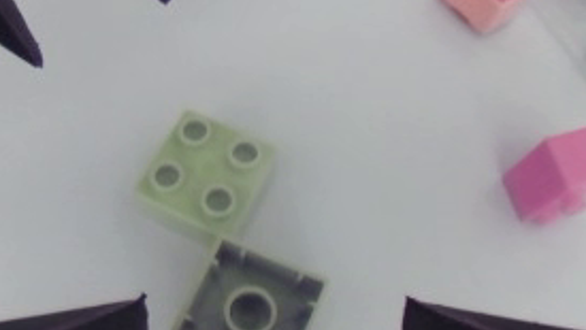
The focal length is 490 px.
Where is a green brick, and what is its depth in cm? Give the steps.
Position in the image: (203, 182)
Endpoints: (179, 229), (229, 128)
Span in the image = √((229 - 179)² + (229 - 128)²) = 113 px
Actual span ≈ 3.3 cm
Depth = focal length × actual span / span in the image = 490 × 3.3 / 113 = 14.3 cm
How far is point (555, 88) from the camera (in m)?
0.189
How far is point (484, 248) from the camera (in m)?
0.156
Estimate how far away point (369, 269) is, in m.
0.149
